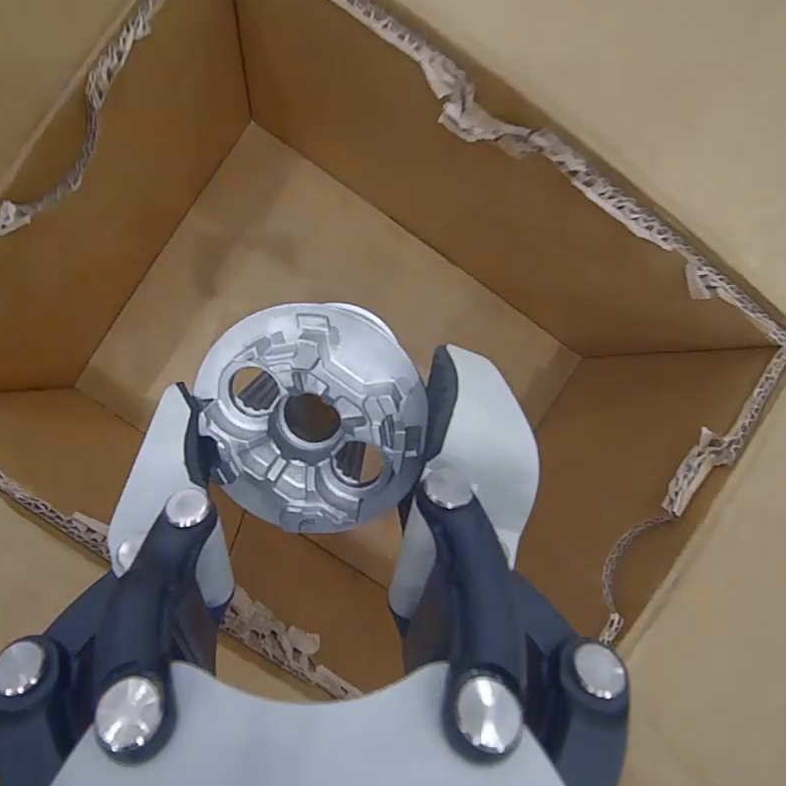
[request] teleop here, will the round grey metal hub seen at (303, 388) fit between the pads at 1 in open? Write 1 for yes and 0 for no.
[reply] 0
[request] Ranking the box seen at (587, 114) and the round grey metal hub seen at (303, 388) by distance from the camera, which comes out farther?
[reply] The box is further.
